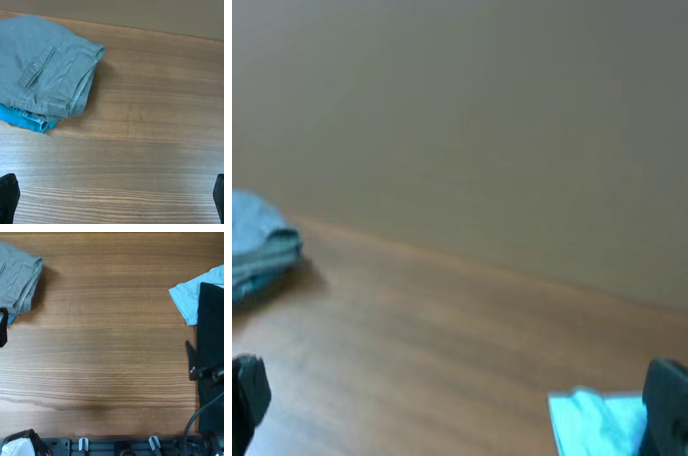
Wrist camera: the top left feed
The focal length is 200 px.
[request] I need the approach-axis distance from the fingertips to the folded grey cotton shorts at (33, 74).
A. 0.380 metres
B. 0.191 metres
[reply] A. 0.380 metres
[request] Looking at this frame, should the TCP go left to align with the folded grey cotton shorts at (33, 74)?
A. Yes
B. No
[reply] A. Yes
